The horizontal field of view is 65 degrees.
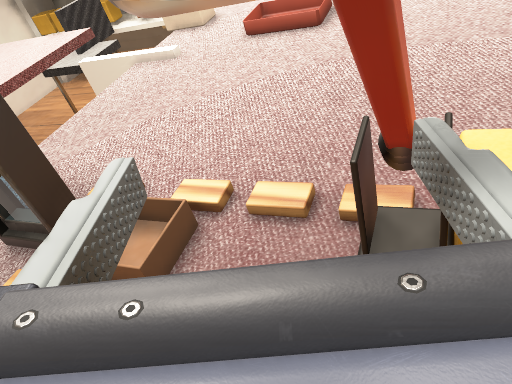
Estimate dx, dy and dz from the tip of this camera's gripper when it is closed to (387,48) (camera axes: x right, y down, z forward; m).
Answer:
(0.061, -0.061, 0.043)

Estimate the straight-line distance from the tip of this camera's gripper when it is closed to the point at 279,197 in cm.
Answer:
46.9

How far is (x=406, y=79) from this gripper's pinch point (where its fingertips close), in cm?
13.2

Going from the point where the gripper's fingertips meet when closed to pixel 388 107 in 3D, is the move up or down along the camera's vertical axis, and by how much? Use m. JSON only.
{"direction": "up", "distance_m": 0.045}

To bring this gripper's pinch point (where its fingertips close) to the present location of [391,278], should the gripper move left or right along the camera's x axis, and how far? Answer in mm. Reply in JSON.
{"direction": "right", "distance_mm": 17}

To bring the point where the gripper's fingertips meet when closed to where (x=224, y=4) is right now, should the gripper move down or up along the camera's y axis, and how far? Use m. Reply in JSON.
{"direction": "up", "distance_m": 0.032}

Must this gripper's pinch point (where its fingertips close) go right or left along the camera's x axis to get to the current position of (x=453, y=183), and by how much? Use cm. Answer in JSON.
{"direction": "right", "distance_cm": 5.3}

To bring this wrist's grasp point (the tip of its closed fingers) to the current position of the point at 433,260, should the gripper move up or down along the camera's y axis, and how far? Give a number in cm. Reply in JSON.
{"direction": "down", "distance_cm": 2.5}

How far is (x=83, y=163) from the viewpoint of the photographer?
948mm

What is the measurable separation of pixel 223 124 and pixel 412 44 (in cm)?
50.3

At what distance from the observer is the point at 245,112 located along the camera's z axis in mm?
932

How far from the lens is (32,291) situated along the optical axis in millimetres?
82

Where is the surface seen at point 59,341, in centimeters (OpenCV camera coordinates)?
(-3.4, 2.6, 7.0)

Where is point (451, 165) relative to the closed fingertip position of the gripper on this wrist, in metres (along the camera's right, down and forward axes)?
(0.053, 0.005, -0.041)

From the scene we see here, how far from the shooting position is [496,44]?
0.870 metres

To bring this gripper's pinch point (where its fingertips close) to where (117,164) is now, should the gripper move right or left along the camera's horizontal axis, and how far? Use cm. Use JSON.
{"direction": "left", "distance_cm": 6.1}

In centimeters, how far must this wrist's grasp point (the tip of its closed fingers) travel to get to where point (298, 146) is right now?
61.6

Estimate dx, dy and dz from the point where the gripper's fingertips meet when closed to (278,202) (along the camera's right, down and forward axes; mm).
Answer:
(28, 29, 459)

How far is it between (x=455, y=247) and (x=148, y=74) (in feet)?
4.435

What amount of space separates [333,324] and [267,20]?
4.396 ft
